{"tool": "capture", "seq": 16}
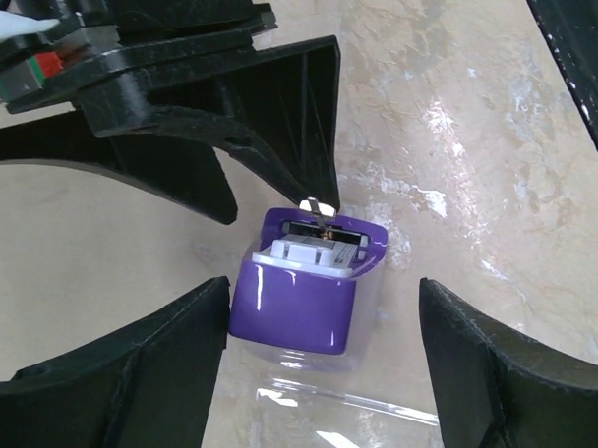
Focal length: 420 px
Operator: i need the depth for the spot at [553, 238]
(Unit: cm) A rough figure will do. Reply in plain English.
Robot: Roughly 31 cm from the viewpoint.
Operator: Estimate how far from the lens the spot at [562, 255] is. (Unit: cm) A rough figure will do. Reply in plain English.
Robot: Roughly 31 cm.
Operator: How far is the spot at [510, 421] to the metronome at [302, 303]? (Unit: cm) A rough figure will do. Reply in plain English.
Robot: roughly 7 cm
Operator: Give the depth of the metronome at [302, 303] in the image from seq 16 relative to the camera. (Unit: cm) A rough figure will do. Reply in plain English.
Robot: It's 13 cm away.
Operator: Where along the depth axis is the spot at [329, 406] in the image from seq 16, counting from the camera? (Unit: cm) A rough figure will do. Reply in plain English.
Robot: It's roughly 32 cm from the lens.
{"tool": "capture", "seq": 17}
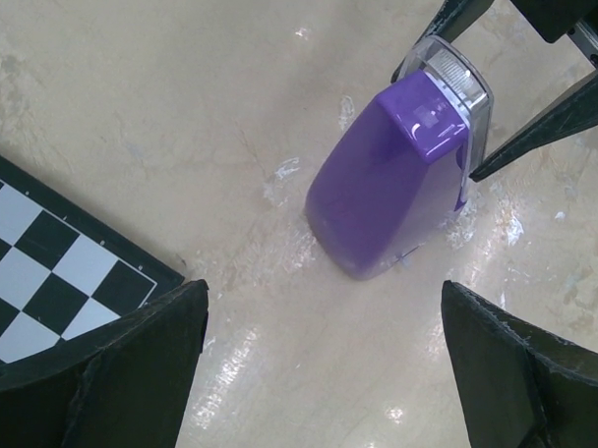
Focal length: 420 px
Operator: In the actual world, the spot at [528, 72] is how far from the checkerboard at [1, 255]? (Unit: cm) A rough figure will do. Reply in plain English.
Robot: roughly 48 cm
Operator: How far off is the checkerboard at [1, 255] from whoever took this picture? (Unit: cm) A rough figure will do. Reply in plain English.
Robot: Roughly 35 cm.
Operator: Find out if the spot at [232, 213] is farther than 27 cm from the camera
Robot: yes
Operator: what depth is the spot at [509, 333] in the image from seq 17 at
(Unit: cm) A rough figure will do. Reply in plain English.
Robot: The camera is 9 cm from the spot at [509, 333] in the image from seq 17.
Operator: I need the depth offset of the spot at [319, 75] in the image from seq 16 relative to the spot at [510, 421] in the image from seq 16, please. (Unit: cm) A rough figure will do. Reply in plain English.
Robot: by 10 cm
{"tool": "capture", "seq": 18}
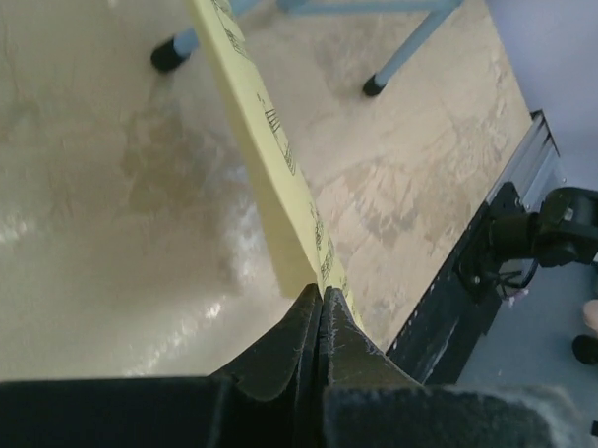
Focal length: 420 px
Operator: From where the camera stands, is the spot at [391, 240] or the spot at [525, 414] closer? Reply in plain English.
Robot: The nearer one is the spot at [525, 414].
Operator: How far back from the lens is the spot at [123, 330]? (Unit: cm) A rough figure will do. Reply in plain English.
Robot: Its depth is about 30 cm.
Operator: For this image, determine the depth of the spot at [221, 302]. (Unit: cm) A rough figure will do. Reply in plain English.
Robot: The camera is 34 cm from the spot at [221, 302].
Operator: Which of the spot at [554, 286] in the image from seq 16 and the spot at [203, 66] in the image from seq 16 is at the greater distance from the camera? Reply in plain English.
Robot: The spot at [554, 286] in the image from seq 16 is the farther one.
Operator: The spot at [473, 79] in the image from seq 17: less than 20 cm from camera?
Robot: yes
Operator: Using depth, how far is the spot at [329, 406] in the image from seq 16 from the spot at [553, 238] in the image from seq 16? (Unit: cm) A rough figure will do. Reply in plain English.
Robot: ~22 cm
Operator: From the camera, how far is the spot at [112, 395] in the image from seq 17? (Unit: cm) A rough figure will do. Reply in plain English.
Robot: Its depth is about 9 cm.
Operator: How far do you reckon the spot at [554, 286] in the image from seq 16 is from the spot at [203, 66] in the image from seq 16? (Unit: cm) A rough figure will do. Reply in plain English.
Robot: About 31 cm apart.
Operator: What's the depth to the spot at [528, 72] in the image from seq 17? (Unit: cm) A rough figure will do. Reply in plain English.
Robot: Somewhere near 38 cm.
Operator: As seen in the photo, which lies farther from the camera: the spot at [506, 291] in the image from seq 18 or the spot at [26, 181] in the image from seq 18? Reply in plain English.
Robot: The spot at [506, 291] in the image from seq 18 sits farther back.
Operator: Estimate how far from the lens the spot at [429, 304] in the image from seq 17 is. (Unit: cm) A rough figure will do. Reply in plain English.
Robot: Its depth is about 36 cm.
